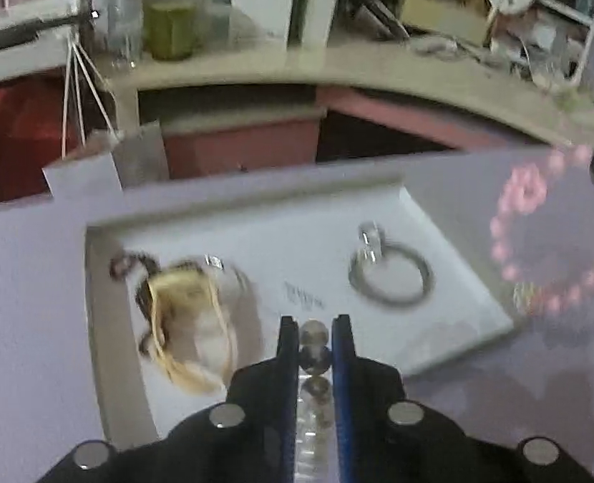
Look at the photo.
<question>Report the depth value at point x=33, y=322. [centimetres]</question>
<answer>I'd estimate 28.1 cm.</answer>
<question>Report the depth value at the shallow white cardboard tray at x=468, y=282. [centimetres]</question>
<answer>I'd estimate 35.1 cm.</answer>
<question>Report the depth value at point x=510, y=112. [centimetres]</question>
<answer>I'd estimate 68.5 cm.</answer>
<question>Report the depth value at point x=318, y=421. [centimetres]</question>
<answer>I'd estimate 11.7 cm.</answer>
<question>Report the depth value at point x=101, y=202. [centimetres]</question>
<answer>I'd estimate 38.3 cm.</answer>
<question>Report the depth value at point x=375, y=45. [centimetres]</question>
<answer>I'd estimate 85.0 cm.</answer>
